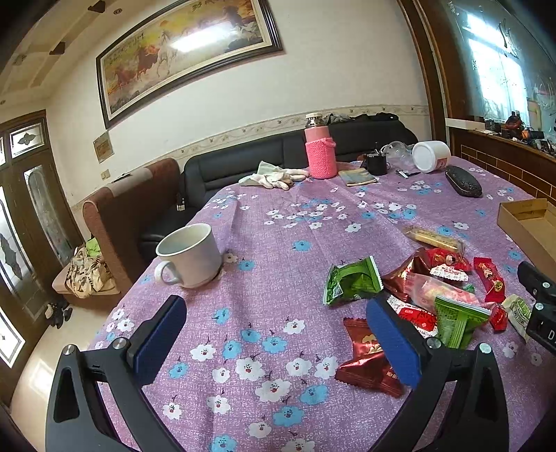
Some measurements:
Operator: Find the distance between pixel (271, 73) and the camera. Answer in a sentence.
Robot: The distance between the camera and pixel (271, 73) comes out to 135.4 cm.
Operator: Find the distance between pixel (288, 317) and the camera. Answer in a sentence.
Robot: The distance between the camera and pixel (288, 317) comes out to 20.6 cm.
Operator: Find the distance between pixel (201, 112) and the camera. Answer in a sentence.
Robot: The distance between the camera and pixel (201, 112) comes out to 152.7 cm.
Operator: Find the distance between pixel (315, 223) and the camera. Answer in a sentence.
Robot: The distance between the camera and pixel (315, 223) comes out to 35.5 cm.
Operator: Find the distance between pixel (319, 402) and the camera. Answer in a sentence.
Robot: The distance between the camera and pixel (319, 402) comes out to 12.2 cm.
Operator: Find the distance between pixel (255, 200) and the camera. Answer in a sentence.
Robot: The distance between the camera and pixel (255, 200) comes out to 54.3 cm.
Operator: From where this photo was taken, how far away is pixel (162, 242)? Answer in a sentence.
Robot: From the lens, pixel (162, 242) is about 28.4 cm away.
